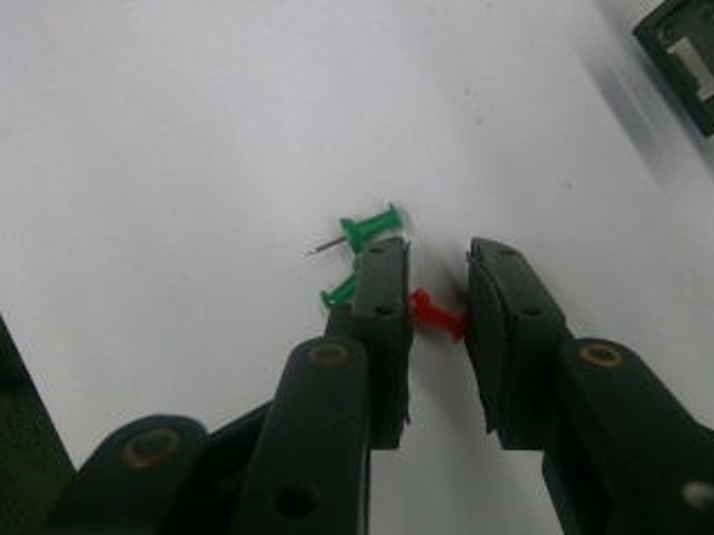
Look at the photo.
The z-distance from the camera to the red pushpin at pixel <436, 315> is 10.9 cm.
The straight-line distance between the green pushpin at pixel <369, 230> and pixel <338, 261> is 1.1 cm.
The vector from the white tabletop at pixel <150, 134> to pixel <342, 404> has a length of 9.7 cm.
